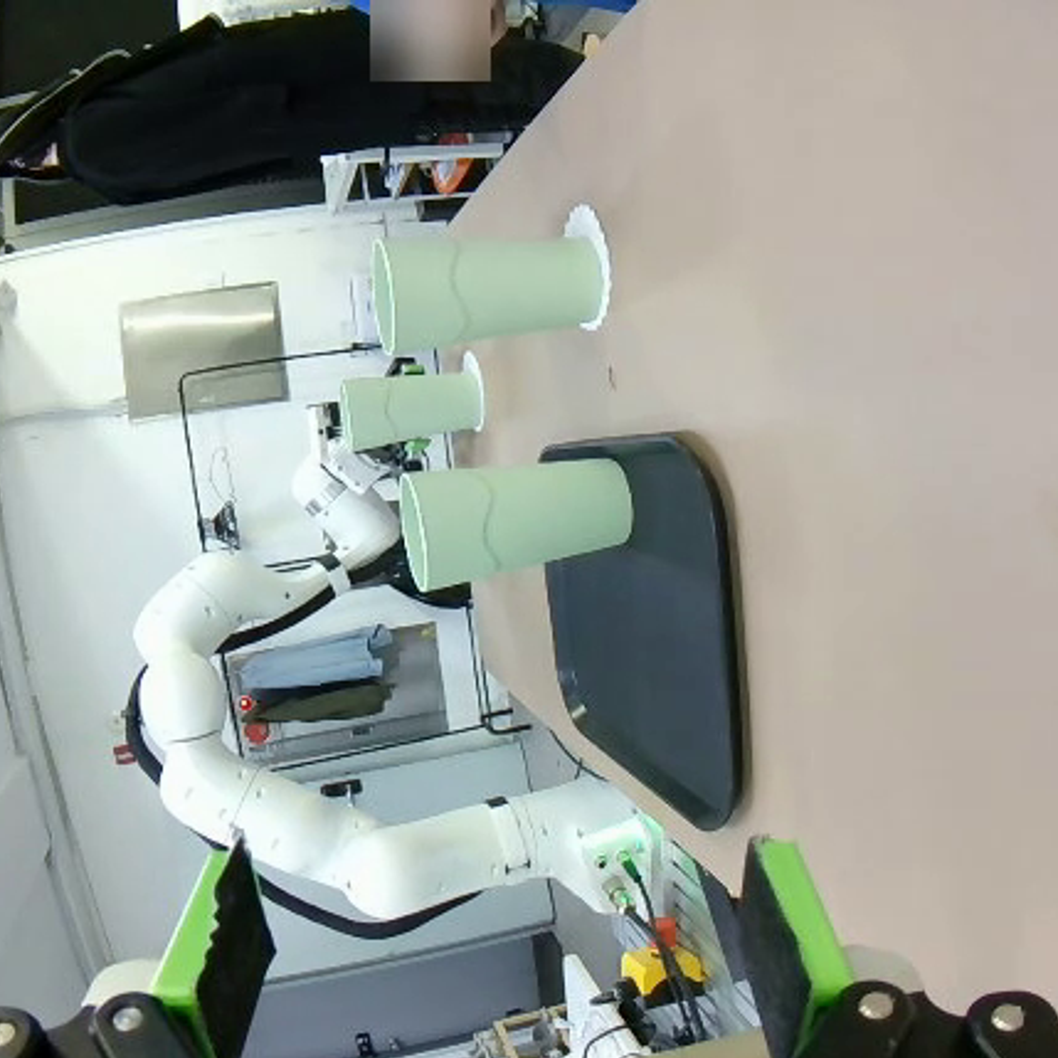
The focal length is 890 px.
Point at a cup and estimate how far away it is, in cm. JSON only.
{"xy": [474, 524], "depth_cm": 60.4}
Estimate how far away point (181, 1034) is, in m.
0.094
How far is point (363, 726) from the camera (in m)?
4.528
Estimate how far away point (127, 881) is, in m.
4.274
